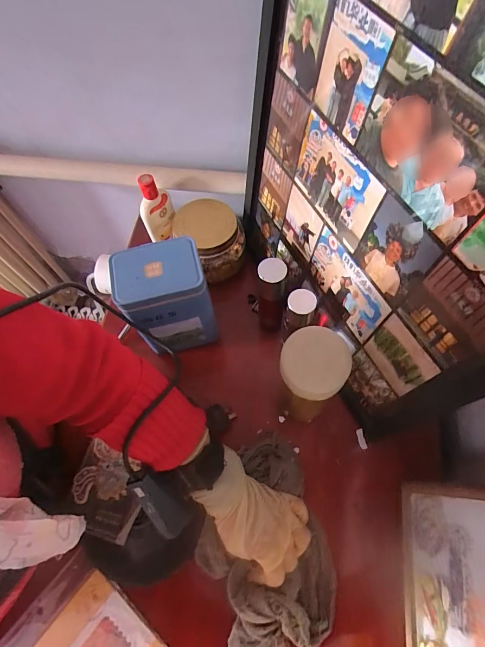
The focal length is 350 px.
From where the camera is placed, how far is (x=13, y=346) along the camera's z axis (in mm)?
228

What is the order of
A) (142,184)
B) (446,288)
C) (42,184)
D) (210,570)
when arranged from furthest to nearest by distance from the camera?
(42,184)
(142,184)
(210,570)
(446,288)

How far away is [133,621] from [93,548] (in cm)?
9.3

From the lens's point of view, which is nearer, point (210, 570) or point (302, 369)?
point (302, 369)

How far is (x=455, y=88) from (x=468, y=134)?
0.090 ft

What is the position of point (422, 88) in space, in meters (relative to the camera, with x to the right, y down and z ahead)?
(0.118, -0.154, 0.228)

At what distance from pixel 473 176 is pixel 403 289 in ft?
0.35

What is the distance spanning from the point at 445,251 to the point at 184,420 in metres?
0.27

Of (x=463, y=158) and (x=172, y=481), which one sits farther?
(x=172, y=481)

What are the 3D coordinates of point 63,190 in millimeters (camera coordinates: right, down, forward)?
(-374, -278, 730)

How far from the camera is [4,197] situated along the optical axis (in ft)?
2.55

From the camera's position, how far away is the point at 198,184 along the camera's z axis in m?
0.55

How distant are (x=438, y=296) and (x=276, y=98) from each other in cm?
26.5

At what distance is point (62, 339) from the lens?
0.873 ft

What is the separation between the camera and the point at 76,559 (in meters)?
0.42

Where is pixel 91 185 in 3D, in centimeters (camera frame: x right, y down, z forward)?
(-30.1, -27.4, 69.4)

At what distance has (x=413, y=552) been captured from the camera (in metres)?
0.40

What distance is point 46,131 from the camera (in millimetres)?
616

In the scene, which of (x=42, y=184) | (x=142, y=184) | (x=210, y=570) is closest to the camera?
(x=210, y=570)

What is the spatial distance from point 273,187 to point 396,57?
0.24 m

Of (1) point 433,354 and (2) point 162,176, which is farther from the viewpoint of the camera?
(2) point 162,176

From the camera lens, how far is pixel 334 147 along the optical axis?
12.48 inches

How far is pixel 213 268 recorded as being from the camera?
55.2 centimetres
